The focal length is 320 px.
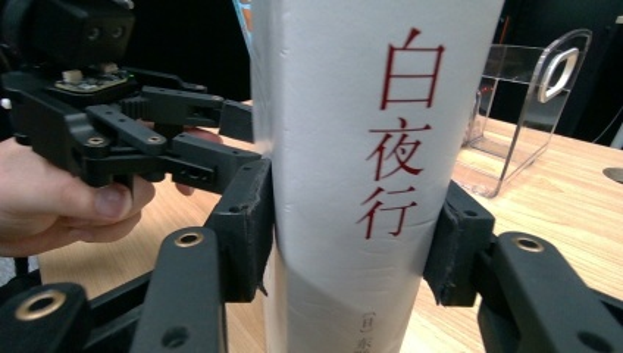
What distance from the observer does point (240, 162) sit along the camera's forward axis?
0.146m

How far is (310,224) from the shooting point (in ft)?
0.251

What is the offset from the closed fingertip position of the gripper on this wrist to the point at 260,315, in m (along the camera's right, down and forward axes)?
(-0.042, 0.086, 0.099)

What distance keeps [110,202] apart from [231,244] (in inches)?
4.78

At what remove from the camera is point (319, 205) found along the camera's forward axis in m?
0.073

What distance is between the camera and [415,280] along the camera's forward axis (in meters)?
0.089

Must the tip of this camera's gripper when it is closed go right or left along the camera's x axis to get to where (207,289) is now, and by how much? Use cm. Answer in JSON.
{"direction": "left", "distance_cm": 2.6}

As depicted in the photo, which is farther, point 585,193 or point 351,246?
point 585,193

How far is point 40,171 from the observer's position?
0.156 metres

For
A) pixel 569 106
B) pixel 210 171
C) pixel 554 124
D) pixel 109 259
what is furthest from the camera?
pixel 569 106

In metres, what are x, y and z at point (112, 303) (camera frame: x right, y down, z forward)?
(-0.039, 0.025, 0.063)

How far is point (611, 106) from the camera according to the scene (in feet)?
4.894

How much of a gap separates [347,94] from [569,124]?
5.712ft

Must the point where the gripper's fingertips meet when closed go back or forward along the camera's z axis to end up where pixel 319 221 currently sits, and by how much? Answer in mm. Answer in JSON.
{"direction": "back", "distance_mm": 37}

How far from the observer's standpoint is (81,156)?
0.467 feet

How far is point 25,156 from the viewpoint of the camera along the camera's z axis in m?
0.157

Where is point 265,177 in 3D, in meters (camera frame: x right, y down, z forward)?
(-0.013, 0.000, 0.090)

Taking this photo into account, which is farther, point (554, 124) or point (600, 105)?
point (600, 105)

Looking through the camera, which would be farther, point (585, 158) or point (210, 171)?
point (585, 158)

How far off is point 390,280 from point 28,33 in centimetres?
18.7

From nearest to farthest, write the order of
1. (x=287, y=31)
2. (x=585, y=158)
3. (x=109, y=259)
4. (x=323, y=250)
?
(x=287, y=31) < (x=323, y=250) < (x=109, y=259) < (x=585, y=158)

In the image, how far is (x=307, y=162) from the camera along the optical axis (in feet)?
0.228

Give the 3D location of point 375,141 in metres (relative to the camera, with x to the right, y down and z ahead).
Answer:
(0.013, -0.007, 0.065)

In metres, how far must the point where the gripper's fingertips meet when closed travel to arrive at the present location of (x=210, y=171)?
0.066

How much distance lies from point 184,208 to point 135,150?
185mm

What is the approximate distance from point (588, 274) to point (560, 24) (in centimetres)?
166.6

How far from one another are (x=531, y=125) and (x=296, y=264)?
31.2 centimetres
